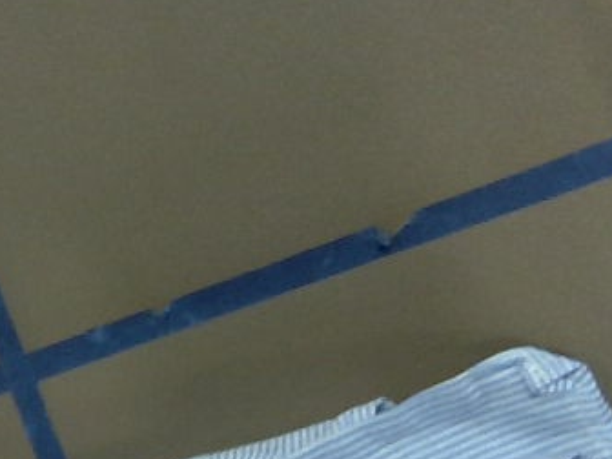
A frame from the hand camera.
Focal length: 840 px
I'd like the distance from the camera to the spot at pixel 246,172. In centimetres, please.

24.4

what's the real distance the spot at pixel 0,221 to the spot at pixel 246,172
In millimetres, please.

79

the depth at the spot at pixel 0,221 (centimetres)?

25.5

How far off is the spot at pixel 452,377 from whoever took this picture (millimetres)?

238

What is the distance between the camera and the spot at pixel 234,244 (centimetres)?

24.5

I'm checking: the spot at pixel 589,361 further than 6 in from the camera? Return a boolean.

True

